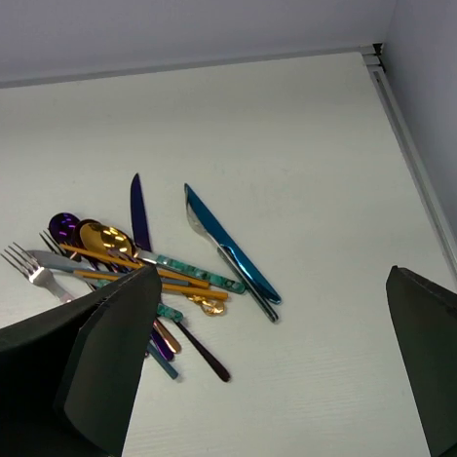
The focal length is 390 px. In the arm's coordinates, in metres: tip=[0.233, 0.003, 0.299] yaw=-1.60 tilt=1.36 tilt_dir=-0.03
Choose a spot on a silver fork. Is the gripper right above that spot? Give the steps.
Silver fork: pixel (27, 266)
Spot straight below the gripper: (272, 376)
Offset right in the image ≈ -0.306 m
Offset up in the image ≈ 0.126 m
Image right, in the arm's axes = (cos(yaw), sin(yaw)) = (cos(-1.60), sin(-1.60)) = (-0.029, -1.000)
Image up, in the arm's axes = (-sin(yaw), cos(yaw)) = (1.000, -0.029)
Move = offset right · image right + offset up · image up = -0.306 · (-0.029, -1.000) + 0.126 · (1.000, -0.029) = (0.135, 0.302) m
New position = tip + move = (0.233, 0.003) + (0.135, 0.302) = (0.368, 0.305) m
Distance to move = √(0.135² + 0.302²) = 0.331 m
Lined up (within 0.02 m)? 0.331 ≥ 0.02, so no
